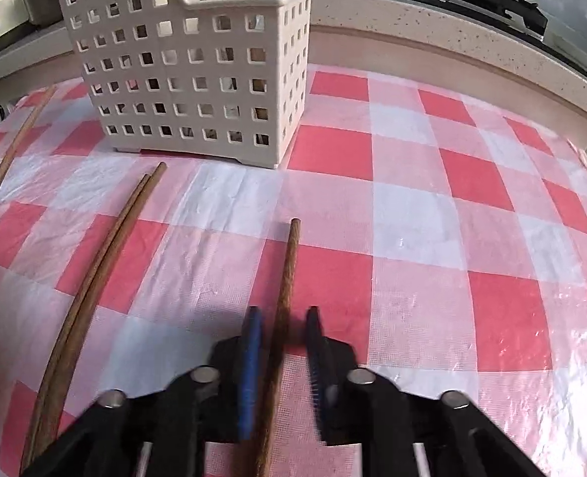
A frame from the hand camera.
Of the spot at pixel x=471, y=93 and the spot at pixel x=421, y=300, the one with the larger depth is the spot at pixel x=471, y=93.
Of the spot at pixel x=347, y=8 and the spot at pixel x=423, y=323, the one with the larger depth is the spot at pixel x=347, y=8.
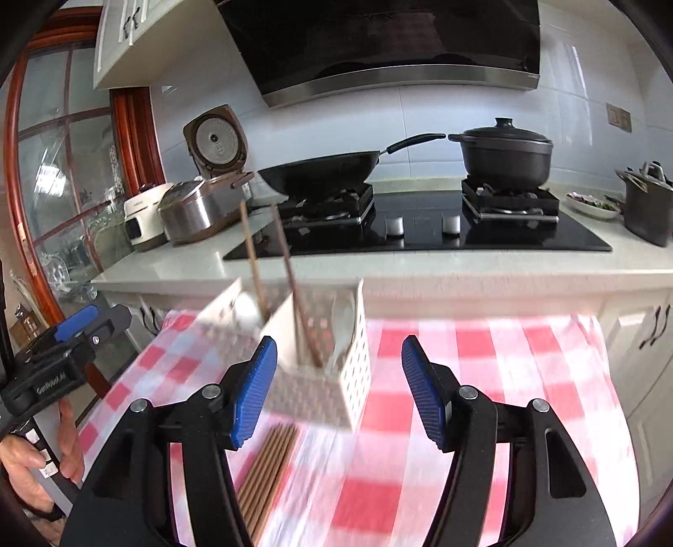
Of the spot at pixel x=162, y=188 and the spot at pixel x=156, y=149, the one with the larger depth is the spot at pixel x=156, y=149.
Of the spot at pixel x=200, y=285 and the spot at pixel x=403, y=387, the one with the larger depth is the spot at pixel x=200, y=285.
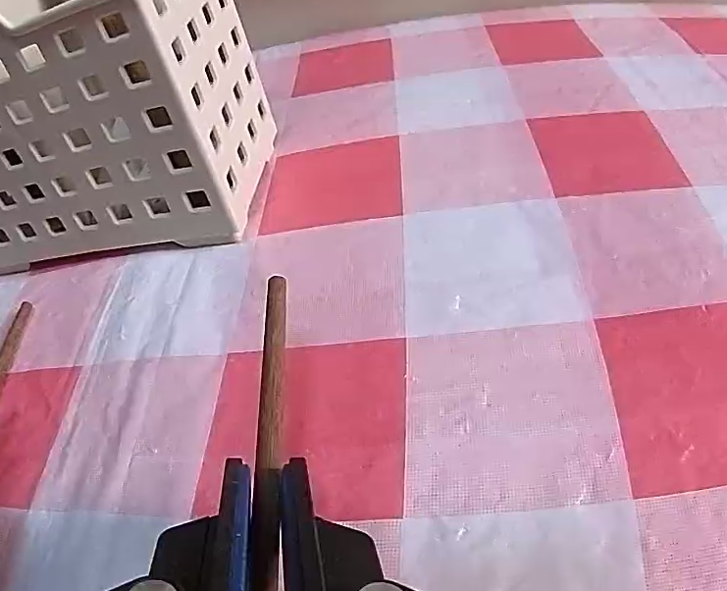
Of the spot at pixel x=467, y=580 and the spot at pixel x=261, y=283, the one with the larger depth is the spot at pixel x=261, y=283.
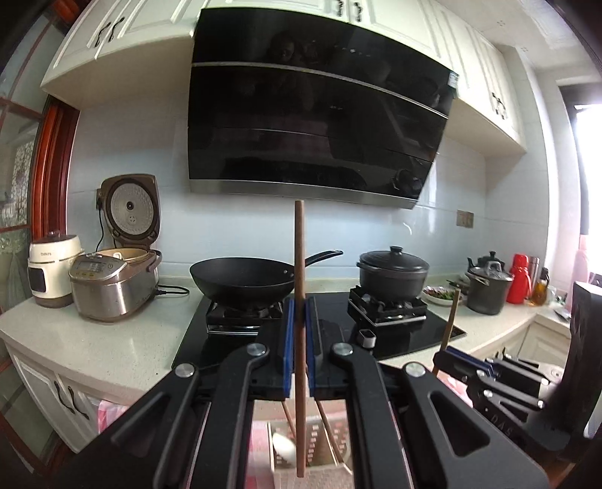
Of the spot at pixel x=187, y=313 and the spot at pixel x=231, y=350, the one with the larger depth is the spot at pixel x=187, y=313.
